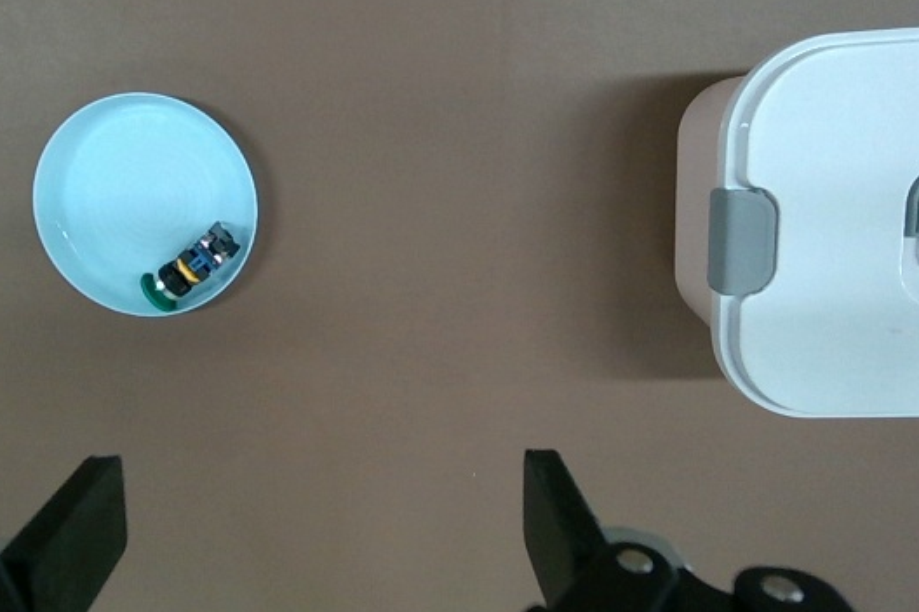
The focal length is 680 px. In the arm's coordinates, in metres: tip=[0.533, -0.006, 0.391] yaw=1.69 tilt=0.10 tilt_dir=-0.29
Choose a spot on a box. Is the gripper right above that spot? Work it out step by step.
Box: at (838, 254)
Going straight down, the gripper lands at: (377, 198)
Offset right in the image ≈ 0.278 m
Offset up in the image ≈ -0.012 m
Image right, in the arm's axes = (cos(yaw), sin(yaw)) = (cos(1.69), sin(1.69)) = (-0.119, 0.993)
Image up, in the arm's axes = (-sin(yaw), cos(yaw)) = (-0.993, -0.119)
Move = offset right * image right + offset up * image up = 0.278 * (-0.119, 0.993) + (-0.012) * (-0.993, -0.119) = (-0.021, 0.277) m
Target = tip + move = (0.533, -0.006) + (-0.021, 0.277) = (0.512, 0.271) m
Distance to move = sqrt((-0.021)^2 + 0.277^2) = 0.278 m
Lined up (within 0.02 m)? 0.278 >= 0.02, so no
